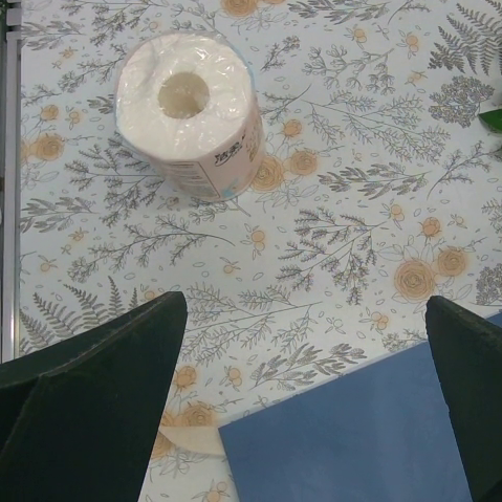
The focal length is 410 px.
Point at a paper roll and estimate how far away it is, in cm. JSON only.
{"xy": [187, 106], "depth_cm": 31.7}
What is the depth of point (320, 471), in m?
0.359
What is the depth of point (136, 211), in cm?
40.4
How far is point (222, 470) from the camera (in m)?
0.362
